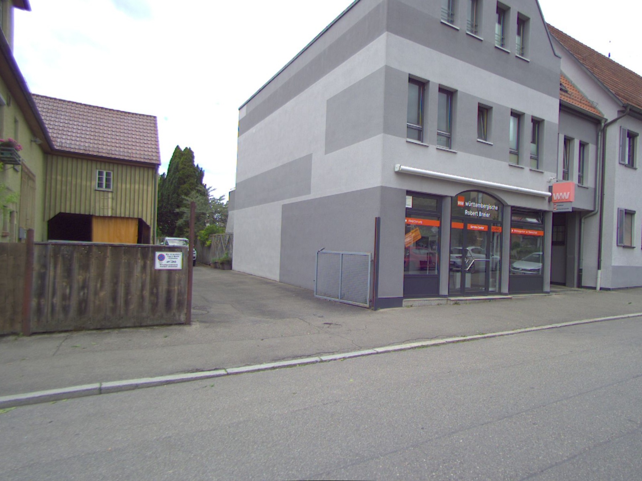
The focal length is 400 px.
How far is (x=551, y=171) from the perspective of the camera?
43.9ft

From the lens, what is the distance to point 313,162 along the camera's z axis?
12.7 meters

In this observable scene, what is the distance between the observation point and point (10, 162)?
11.4 metres

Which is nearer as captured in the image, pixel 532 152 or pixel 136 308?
pixel 136 308

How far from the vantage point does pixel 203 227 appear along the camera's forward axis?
82.4 ft

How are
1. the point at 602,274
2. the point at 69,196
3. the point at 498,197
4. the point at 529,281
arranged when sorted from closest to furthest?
the point at 498,197 → the point at 529,281 → the point at 602,274 → the point at 69,196

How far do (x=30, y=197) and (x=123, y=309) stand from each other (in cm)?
1354

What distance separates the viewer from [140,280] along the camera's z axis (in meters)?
7.04

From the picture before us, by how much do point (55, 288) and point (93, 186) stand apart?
17013 millimetres

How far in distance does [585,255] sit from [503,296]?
675 centimetres

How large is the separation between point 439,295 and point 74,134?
2044cm

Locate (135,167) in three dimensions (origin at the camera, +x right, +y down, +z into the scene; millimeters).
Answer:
(-10211, -3886, 22076)

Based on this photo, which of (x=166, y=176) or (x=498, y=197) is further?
(x=166, y=176)

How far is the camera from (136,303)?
7.00 metres

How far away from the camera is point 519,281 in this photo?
12.9 m

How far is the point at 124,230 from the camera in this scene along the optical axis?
21965 millimetres

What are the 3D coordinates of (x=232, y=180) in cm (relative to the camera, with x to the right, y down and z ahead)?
(-442, -292, 2005)

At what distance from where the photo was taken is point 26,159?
1569 cm

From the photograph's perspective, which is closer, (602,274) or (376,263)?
(376,263)

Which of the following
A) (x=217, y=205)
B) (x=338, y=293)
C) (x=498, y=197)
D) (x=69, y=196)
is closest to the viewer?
(x=338, y=293)

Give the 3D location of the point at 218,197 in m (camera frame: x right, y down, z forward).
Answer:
(-7.01, -2.80, 27.21)

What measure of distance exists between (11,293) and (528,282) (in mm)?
13527

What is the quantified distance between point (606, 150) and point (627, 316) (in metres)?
8.88
